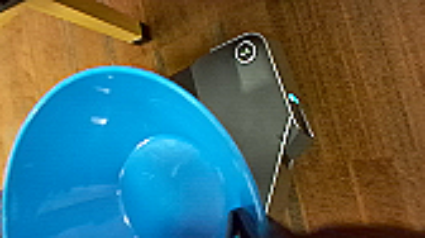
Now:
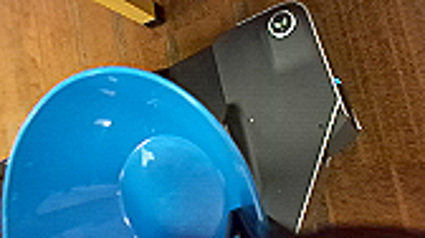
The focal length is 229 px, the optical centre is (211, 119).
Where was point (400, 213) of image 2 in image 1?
[358, 204]
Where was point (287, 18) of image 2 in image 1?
[249, 48]
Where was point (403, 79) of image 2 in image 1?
[355, 90]
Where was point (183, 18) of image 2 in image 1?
[168, 36]
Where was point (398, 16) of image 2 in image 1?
[347, 36]
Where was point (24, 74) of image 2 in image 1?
[18, 87]
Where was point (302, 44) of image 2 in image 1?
[262, 70]
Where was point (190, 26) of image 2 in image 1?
[175, 43]
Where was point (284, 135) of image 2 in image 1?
[251, 144]
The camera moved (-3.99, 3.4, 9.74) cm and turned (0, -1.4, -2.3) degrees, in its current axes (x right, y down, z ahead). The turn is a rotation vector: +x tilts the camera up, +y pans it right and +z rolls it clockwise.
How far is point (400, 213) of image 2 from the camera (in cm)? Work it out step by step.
In image 1: (358, 204)
Lens distortion: small
Corrected for the turn = (358, 204) rotated by (0, 1.4, 2.3) degrees = (362, 211)
Shift in x = 362 - 400 = -38 px
Pixels from centre = 362 - 211 = 151 px
Depth = (focal length * move right - pixels from centre * move ahead) / shift = (229 * (-3.99) - 151 * 9.74) / (-38) = (-913.71 - 1470.74) / (-38) = -2384.45 / (-38) = 62.7 cm
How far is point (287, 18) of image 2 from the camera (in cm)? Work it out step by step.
In image 1: (249, 48)
Lens distortion: small
Corrected for the turn = (249, 48) rotated by (0, 1.4, 2.3) degrees = (258, 49)
Shift in y = 49 - 18 = 31 px
Pixels from centre = 49 - 119 = -70 px
Depth = (focal length * move down - pixels from centre * move ahead) / shift = (229 * 3.4 - (-70) * 9.74) / 31 = (778.6 - (-681.8)) / 31 = 1460.4 / 31 = 47.1 cm
